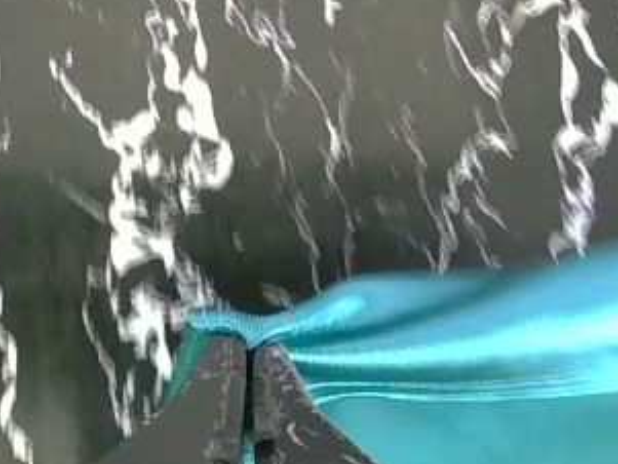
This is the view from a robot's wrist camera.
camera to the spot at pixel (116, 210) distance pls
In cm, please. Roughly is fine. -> 35cm
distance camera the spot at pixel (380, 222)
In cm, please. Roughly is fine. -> 38cm
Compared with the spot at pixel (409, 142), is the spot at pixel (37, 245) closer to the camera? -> yes
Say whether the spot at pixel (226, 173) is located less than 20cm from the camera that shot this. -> no
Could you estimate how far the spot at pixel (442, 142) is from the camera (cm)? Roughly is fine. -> 40cm
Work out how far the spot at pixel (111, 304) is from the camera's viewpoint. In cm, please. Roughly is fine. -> 34cm
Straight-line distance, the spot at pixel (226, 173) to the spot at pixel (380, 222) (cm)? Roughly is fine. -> 8cm
